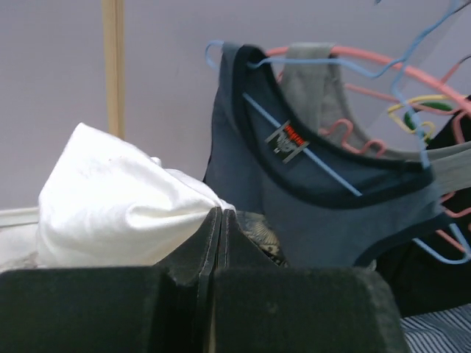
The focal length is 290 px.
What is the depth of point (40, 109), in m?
0.439
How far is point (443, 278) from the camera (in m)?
0.464
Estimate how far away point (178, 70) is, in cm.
45.6
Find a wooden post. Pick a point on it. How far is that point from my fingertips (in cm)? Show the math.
Where the fingertips would meet: at (225, 216), depth ~ 14.9 cm
Wooden post: at (116, 93), depth ~ 30.1 cm
Ahead = object depth - fingertip depth = 30.1 - 14.9 = 15.2 cm
Right of the fingertips ~ -12.1 cm
Down from the fingertips ~ -11.0 cm
Total distance = sqrt(ahead**2 + right**2 + down**2) = sqrt(15.2**2 + (-12.1)**2 + (-11.0)**2) = 22.3 cm
